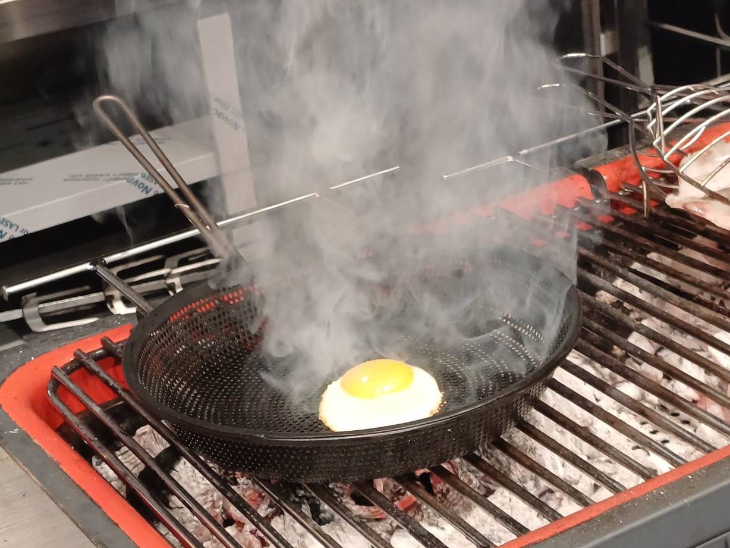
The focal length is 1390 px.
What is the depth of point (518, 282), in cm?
102.3
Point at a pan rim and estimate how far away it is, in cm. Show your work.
Pixel: (326, 438)
Edge pixels: (129, 384), (553, 372)
Apparent span = √((553 − 129)² + (384 − 372)²) = 424 px
Actual span ≈ 26.1 cm
Depth = focal length × actual span ÷ apparent span = 1390 × 26.1 ÷ 424 = 85.6 cm
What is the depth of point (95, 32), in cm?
127.3
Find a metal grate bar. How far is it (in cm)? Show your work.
Pixel: (647, 262)
Edge pixels: (577, 233), (726, 294)
Apparent span = √((726 − 577)² + (294 − 233)²) = 161 px
Actual span ≈ 12.7 cm
Depth = focal length × actual span ÷ apparent span = 1390 × 12.7 ÷ 161 = 109.6 cm
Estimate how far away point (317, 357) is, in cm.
102.1
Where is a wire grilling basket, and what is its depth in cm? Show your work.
Pixel: (284, 428)
Edge pixels: (127, 351), (554, 366)
Apparent span = √((554 − 127)² + (366 − 351)²) = 427 px
Actual span ≈ 30.0 cm
Depth = focal length × actual span ÷ apparent span = 1390 × 30.0 ÷ 427 = 97.7 cm
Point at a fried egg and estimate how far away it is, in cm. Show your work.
Pixel: (378, 396)
Edge pixels: (319, 407), (437, 385)
Apparent span = √((437 − 319)² + (407 − 385)²) = 120 px
Actual span ≈ 8.1 cm
Depth = focal length × actual span ÷ apparent span = 1390 × 8.1 ÷ 120 = 93.8 cm
